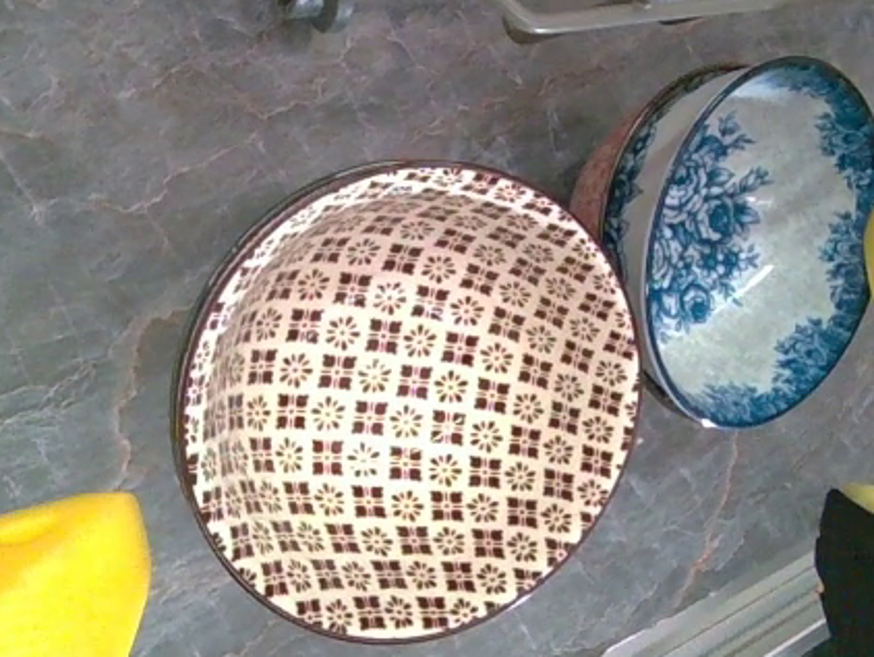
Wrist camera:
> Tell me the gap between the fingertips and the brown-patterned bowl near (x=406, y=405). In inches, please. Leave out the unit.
6.0
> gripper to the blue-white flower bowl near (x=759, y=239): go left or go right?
right
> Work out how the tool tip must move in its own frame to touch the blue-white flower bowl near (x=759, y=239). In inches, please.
4.0 to the right, 2.3 down, 7.7 forward
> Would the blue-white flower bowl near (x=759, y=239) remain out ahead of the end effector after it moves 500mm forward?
No.
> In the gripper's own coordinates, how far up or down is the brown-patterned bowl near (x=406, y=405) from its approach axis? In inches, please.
3.2 down
